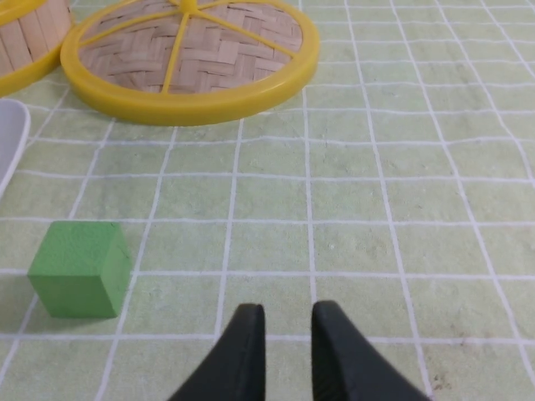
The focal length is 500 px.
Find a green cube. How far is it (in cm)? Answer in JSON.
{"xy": [81, 268], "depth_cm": 23.8}
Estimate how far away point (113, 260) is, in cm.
25.2
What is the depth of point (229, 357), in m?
0.09
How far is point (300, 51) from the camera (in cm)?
43.5
